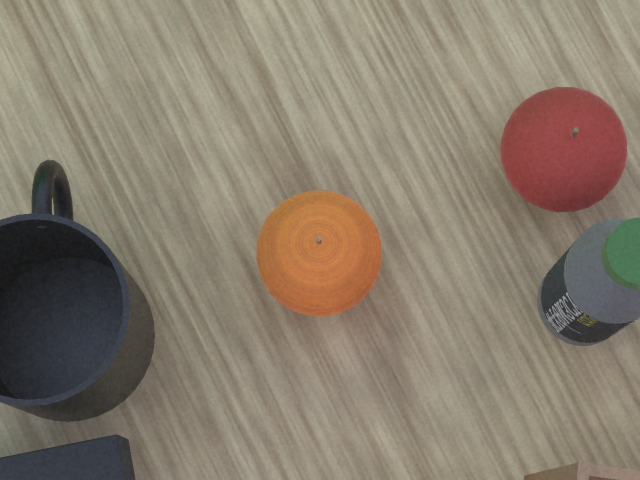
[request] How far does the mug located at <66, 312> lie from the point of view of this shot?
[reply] approximately 79.6 centimetres
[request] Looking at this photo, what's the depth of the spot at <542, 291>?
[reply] approximately 78.2 centimetres
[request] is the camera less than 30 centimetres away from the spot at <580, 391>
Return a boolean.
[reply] false
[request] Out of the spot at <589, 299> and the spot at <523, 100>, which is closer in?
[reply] the spot at <589, 299>
